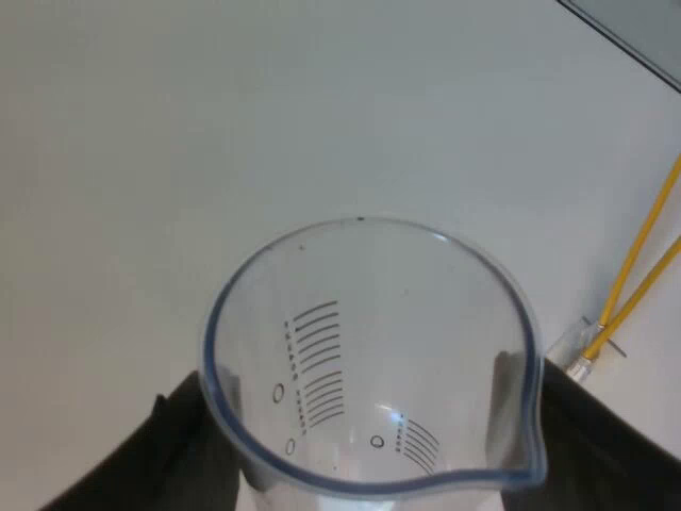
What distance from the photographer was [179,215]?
79.4 centimetres

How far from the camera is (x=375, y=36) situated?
86.1cm

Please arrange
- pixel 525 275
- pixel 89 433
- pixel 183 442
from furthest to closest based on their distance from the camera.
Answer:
pixel 525 275 > pixel 89 433 > pixel 183 442

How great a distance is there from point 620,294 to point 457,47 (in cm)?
40.2

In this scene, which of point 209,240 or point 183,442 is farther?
point 209,240

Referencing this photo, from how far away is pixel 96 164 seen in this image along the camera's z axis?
0.793m

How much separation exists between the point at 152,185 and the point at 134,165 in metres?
0.034

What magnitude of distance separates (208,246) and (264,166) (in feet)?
0.405

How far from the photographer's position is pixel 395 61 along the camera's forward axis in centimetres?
86.1

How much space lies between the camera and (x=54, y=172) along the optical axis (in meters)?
0.787

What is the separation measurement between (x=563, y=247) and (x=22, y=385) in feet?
2.301

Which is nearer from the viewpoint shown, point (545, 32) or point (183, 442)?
point (183, 442)

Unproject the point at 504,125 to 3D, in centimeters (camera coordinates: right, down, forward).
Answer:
(21.1, -19.9, 87.9)

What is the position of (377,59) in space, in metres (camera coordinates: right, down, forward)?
(0.037, -0.281, 0.857)

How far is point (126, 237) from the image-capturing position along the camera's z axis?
0.785 m

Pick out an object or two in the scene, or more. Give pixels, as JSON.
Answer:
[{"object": "yellow cables", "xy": [626, 266]}, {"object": "clear measuring glass", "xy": [367, 362]}]

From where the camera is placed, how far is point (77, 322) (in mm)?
767

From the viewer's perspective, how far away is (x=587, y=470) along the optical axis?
0.269ft
